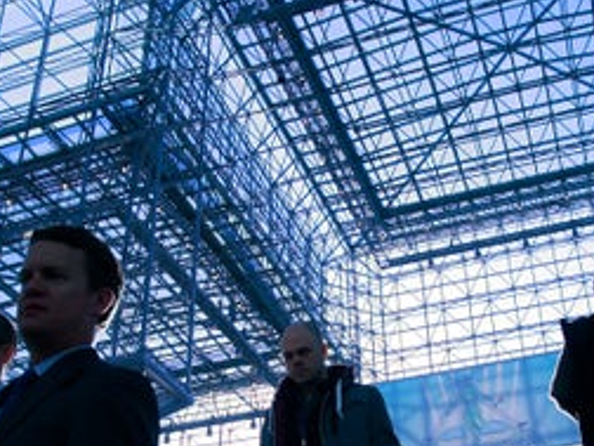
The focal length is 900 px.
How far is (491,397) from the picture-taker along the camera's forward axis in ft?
50.1

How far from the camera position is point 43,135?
1256 centimetres

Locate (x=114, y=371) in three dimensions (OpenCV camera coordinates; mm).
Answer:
(-312, 255, 1525)

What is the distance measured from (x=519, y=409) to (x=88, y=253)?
14.2 metres

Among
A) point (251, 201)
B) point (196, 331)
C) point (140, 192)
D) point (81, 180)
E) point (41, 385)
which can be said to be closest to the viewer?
point (41, 385)

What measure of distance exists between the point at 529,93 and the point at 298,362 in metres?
14.6

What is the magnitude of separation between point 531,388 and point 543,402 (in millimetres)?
310

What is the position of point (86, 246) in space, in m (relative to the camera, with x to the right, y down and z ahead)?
(-0.41, 0.05, 1.75)

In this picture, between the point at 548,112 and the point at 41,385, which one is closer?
the point at 41,385

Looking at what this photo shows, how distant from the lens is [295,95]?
52.3ft

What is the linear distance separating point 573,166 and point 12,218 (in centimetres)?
1103

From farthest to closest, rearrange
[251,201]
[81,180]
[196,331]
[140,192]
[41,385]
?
[196,331]
[251,201]
[81,180]
[140,192]
[41,385]

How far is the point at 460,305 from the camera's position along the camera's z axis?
68.0ft

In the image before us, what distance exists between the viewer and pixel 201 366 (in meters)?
20.9

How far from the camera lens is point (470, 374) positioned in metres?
15.6

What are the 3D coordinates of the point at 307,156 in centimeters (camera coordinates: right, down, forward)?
(21, -130, 1828)

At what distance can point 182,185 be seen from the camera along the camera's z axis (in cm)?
1412

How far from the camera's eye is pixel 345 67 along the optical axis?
15935mm

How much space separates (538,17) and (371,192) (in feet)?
16.8

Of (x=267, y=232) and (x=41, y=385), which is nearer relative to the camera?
(x=41, y=385)

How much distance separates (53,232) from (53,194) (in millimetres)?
12861

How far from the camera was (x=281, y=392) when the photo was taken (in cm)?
321

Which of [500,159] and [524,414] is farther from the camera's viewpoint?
[500,159]
